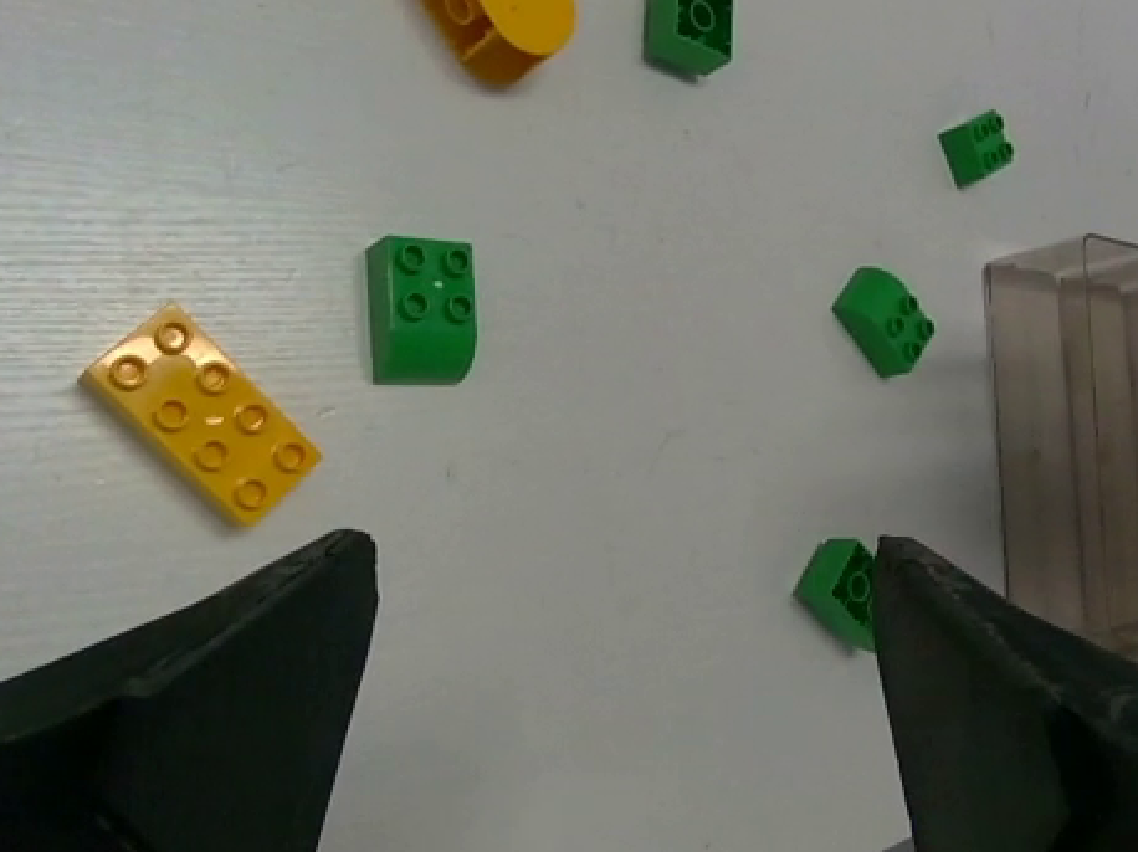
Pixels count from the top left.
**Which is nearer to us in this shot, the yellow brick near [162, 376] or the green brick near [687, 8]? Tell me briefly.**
The closer one is the yellow brick.

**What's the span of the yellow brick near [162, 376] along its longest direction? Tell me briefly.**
I'd say 6.2 cm.

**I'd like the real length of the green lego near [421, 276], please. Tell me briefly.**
Around 4.8 cm, longest side.

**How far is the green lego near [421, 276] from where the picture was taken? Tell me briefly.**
32.9 cm.

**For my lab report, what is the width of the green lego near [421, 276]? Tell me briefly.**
About 3.4 cm, judging by the image.

